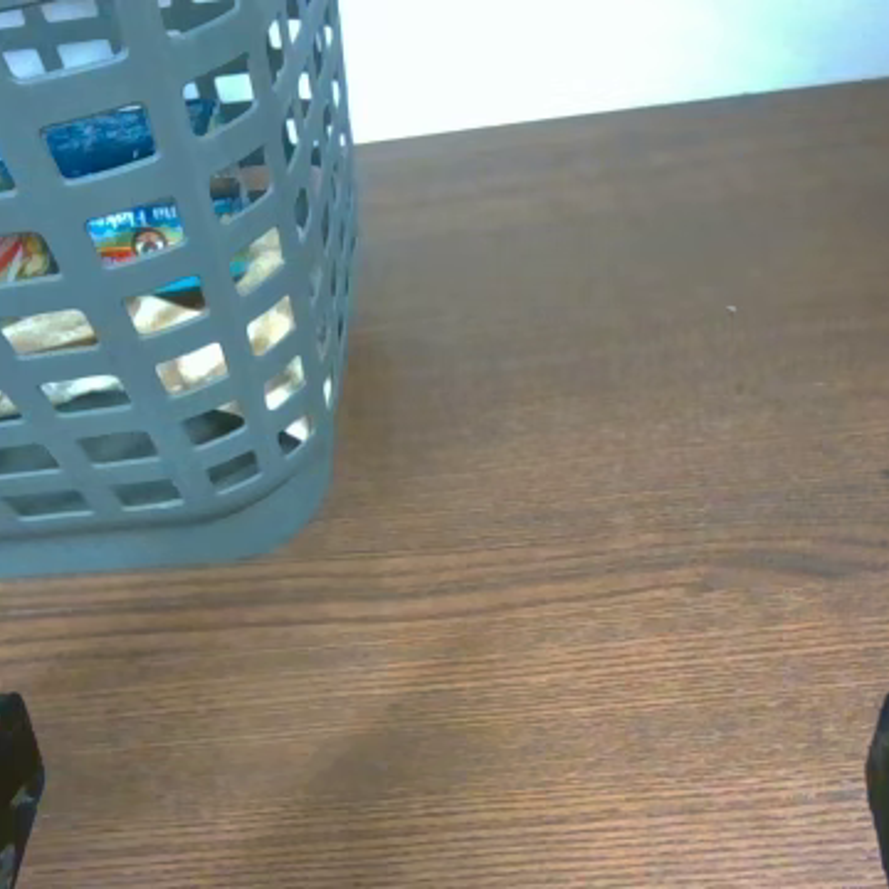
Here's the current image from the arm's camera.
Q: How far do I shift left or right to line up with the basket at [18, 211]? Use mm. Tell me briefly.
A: The left/right gap between the gripper fingers and the basket at [18, 211] measures 101 mm left.
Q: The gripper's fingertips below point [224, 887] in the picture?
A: No.
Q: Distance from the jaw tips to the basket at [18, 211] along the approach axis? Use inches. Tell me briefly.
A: Looking down the gripper's axis, the fingertips are behind the basket at [18, 211] by 4.5 in.
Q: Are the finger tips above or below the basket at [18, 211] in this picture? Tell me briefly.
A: The finger tips appear below the basket at [18, 211] in the picture.
